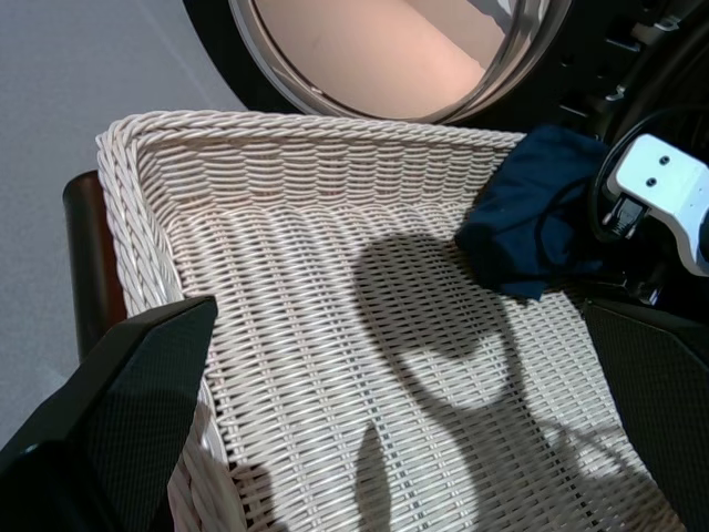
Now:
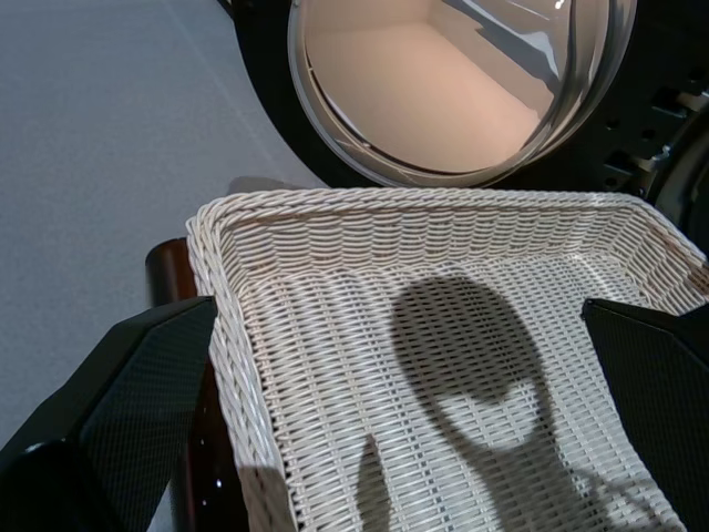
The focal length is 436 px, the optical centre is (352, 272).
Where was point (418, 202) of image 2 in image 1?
[364, 133]
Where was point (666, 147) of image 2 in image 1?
[620, 88]
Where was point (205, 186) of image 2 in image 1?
hidden
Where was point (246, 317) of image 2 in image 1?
[176, 257]
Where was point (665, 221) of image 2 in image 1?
hidden
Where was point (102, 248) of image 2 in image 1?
[39, 215]
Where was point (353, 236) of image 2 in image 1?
[296, 169]
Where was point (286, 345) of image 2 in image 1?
[221, 282]
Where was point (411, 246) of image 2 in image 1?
[360, 184]
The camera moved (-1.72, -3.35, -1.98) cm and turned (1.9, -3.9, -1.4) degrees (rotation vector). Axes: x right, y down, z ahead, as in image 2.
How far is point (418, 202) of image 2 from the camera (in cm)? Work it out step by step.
Same point in image 1: (364, 133)
Lens distortion: small
Corrected for the turn = (364, 133) rotated by (-1.9, 3.9, 1.4) degrees = (397, 149)
Parallax in y = 149 − 202 = -53 px
Pixels from centre = 149 − 272 = -123 px
Depth = (focal length × move down − pixels from centre × move ahead) / parallax = (436 × (-3.35) − (-123) × (-1.98)) / (-53) = (-1460.6 − 243.54) / (-53) = -1704.14 / (-53) = 32.2 cm
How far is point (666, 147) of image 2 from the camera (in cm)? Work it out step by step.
Same point in image 1: (620, 88)
Lens distortion: small
Corrected for the turn = (620, 88) rotated by (-1.9, 3.9, 1.4) degrees = (663, 104)
Parallax in y = 104 − 147 = -43 px
Pixels from centre = 104 − 272 = -168 px
Depth = (focal length × move down − pixels from centre × move ahead) / parallax = (436 × (-3.35) − (-168) × (-1.98)) / (-43) = (-1460.6 − 332.64) / (-43) = -1793.24 / (-43) = 41.7 cm
